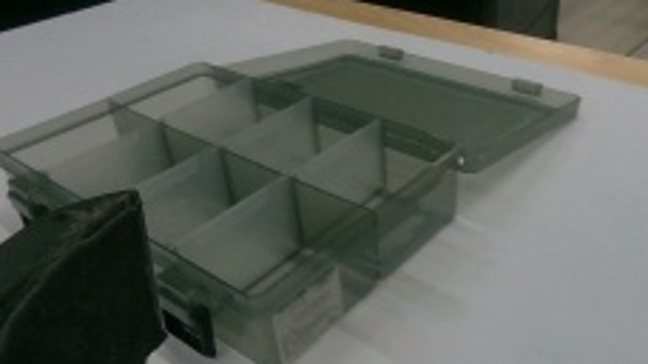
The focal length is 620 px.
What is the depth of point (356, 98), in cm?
41.8
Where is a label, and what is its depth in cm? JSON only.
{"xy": [311, 314], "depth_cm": 23.7}
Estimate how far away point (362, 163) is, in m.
0.311
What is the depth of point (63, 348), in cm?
6.8
